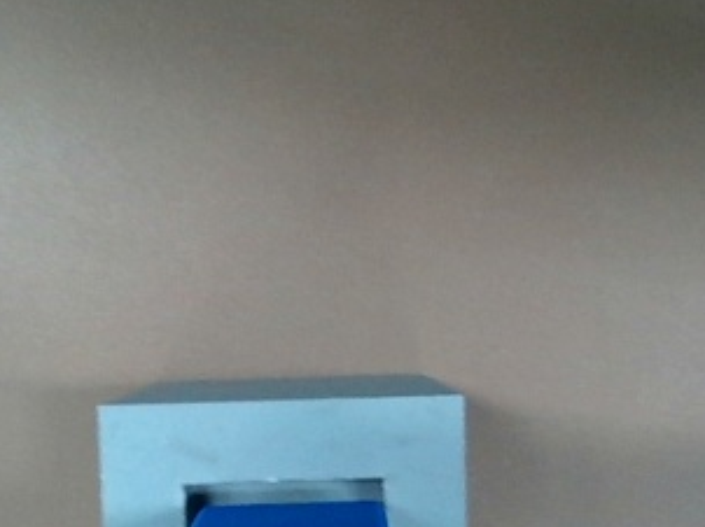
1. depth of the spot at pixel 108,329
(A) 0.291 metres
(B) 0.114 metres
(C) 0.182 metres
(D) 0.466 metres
A
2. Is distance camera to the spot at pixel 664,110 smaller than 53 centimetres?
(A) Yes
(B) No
A
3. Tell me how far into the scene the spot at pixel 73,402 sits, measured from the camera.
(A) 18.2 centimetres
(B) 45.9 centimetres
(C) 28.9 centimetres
C
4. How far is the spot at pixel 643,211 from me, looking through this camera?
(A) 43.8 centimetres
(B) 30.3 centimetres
B
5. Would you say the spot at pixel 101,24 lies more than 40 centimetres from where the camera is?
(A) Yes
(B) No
B
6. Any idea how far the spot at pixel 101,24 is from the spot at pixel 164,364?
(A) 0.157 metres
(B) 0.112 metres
B
